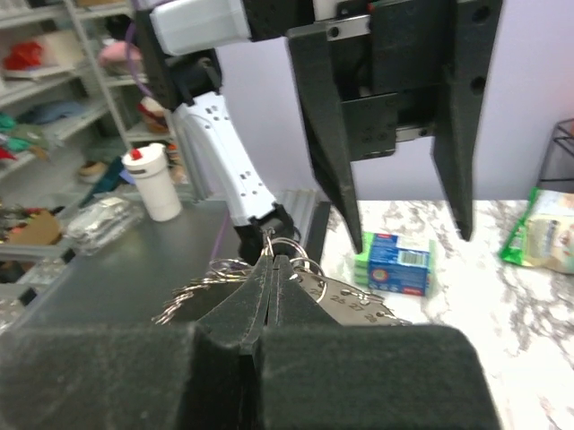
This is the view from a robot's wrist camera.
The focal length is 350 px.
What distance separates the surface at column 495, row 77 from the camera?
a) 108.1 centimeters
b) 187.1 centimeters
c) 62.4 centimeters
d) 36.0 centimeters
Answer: c
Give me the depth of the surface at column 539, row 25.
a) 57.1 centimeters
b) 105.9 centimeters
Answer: a
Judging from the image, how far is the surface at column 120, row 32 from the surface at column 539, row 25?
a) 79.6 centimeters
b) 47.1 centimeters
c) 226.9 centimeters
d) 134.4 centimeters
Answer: c
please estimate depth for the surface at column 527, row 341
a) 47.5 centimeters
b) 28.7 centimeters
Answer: a
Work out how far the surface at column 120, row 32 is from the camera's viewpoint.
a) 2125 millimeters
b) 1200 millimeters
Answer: a
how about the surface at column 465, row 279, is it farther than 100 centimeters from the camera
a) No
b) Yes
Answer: a
